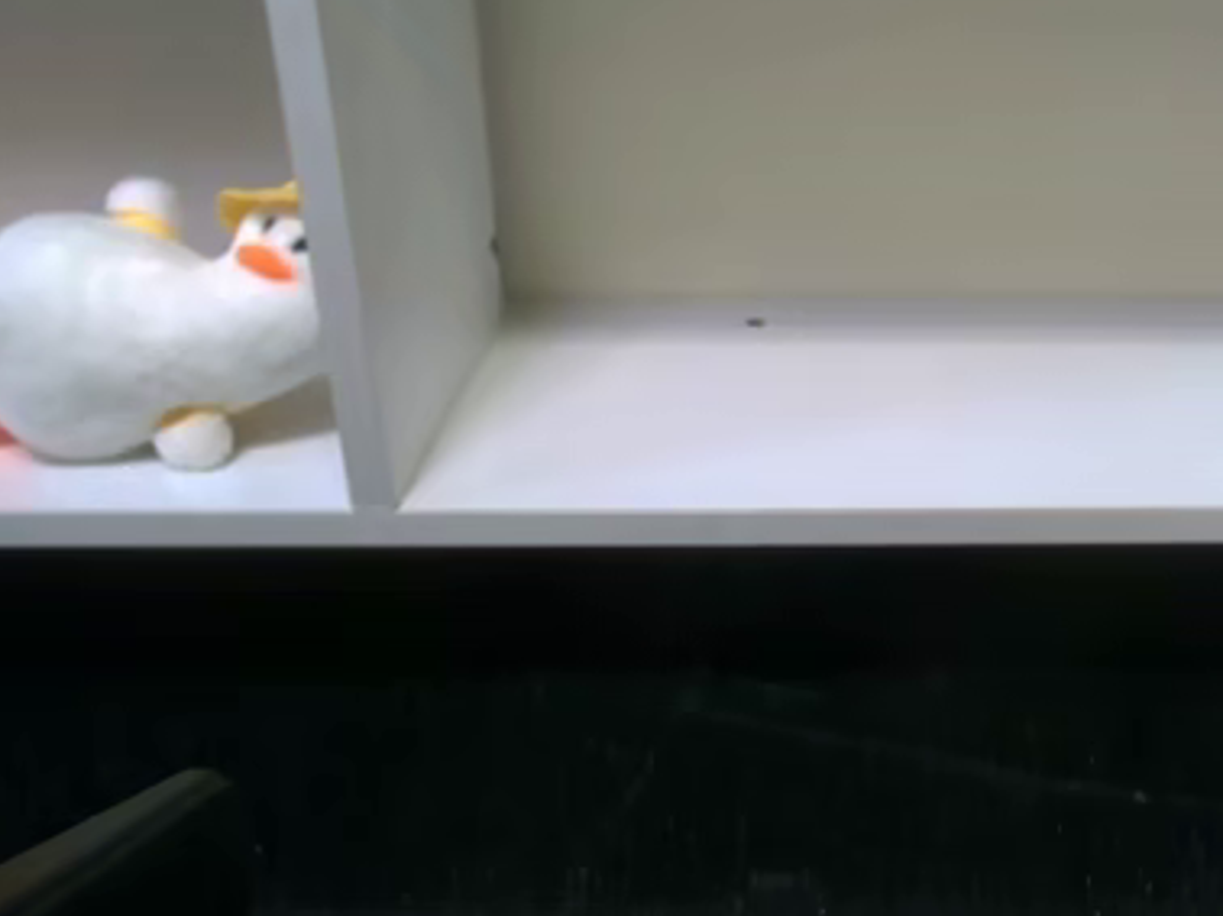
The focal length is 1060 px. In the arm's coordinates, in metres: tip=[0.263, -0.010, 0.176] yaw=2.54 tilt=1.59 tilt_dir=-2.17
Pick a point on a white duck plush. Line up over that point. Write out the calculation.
White duck plush: pixel (131, 338)
Going straight down, the gripper lands: below the image
Error right in the image ≈ -0.189 m
Error up in the image ≈ 0.219 m
Image right, in the arm's axes = (cos(yaw), sin(yaw)) = (cos(2.54), sin(2.54)) = (-0.824, 0.566)
Image up, in the arm's axes = (-sin(yaw), cos(yaw)) = (-0.566, -0.824)
Move = error right * image right + error up * image up = -0.189 * (-0.824, 0.566) + 0.219 * (-0.566, -0.824) = (0.032, -0.287) m
Target = tip + move = (0.263, -0.010) + (0.032, -0.287) = (0.295, -0.297) m
Length of the move = sqrt(0.032^2 + (-0.287)^2) = 0.289 m
Lined up before the move (within 0.02 m)? 0.289 >= 0.02, so no
